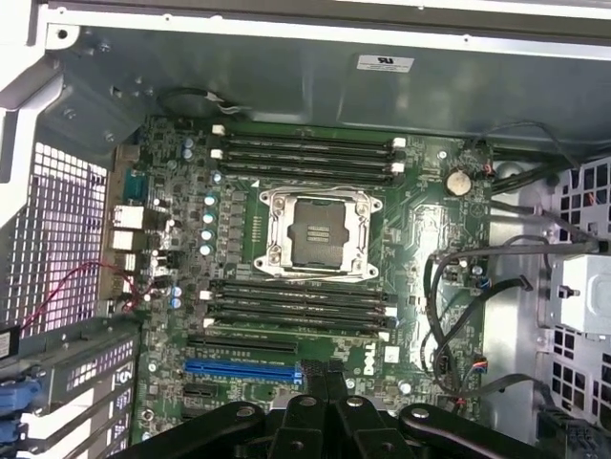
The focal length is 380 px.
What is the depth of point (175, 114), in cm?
31.3
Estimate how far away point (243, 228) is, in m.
0.32
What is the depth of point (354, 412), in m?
0.10
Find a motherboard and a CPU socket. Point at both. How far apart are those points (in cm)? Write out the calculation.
Motherboard: pixel (279, 243), depth ≈ 31.2 cm
CPU socket: pixel (319, 227), depth ≈ 31.6 cm
Difference in the image plane ≈ 3.6 cm
Depth difference = 31.6 - 31.2 = 0.4 cm
Total distance = √(difference in the image plane² + depth difference²) = √(3.6² + 0.4²) = 3.6 cm
